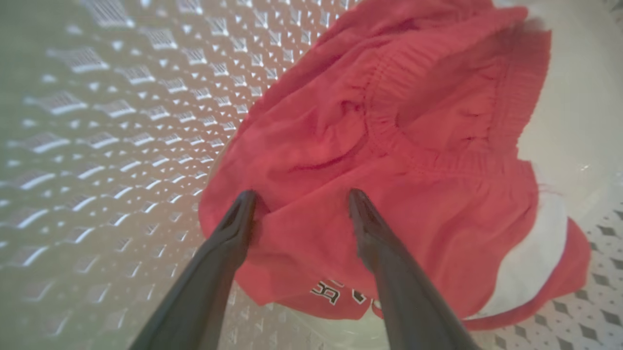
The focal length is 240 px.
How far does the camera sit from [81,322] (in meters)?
0.090

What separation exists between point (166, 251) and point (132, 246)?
2.1 cm

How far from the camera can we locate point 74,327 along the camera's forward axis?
87 millimetres

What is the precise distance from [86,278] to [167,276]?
4.1 centimetres

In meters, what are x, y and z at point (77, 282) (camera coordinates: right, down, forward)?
(-0.091, 0.045, 0.088)

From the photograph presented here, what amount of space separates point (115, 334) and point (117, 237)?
0.043m

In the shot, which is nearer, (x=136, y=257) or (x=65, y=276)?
(x=65, y=276)

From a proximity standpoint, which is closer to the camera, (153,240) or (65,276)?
(65,276)

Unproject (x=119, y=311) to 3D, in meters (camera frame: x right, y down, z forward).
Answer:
(-0.087, 0.066, 0.104)

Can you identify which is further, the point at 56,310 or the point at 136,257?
the point at 136,257

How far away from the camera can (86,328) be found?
9.1cm

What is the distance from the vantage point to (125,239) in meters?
0.107

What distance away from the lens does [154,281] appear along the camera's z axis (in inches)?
4.77

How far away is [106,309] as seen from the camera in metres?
0.099

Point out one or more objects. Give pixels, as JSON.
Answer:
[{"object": "perforated wall", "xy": [97, 121]}, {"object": "red clothing", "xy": [389, 145]}, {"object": "white panel", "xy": [535, 252]}]

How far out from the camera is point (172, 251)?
5.24 inches

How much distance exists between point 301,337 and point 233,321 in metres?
0.052

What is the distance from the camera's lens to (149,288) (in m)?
0.118
